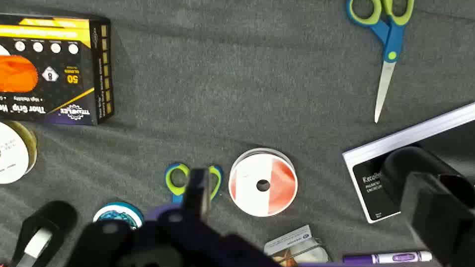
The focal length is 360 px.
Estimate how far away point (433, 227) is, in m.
0.137
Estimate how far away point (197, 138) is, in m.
0.532
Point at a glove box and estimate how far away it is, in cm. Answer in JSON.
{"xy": [24, 67], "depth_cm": 44.1}
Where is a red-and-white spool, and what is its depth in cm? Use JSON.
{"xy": [250, 182], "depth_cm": 53.5}
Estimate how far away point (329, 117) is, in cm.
51.4
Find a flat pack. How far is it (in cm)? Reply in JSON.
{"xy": [456, 140], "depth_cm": 50.3}
